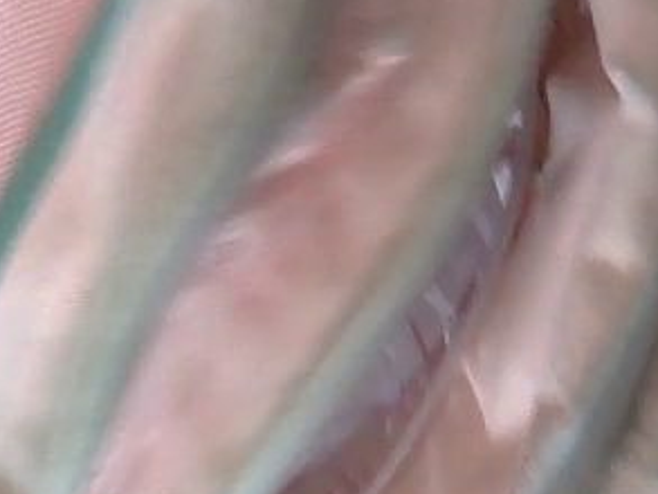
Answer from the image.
Depth to pixel (535, 367), please. Give it in millimetres. Reply in plain English.
=> Pixel (535, 367) lies at roughly 173 millimetres from the camera.
For pixel (418, 333) and pixel (638, 454), which is farther from the camera? Reply in plain English.
=> Of the pair pixel (418, 333) and pixel (638, 454), the one farther out is pixel (418, 333).
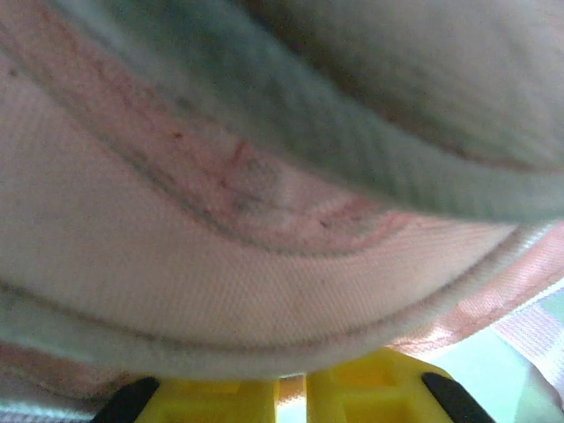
Depth to pixel (513, 366), please. Give it in millimetres. Reply in plain English.
=> Pixel (513, 366) lies at roughly 161 millimetres from the camera.
For pixel (322, 367) and pixel (500, 368), which is farther from the camera? Reply in plain English.
=> Of the pair pixel (322, 367) and pixel (500, 368), the one farther out is pixel (500, 368).
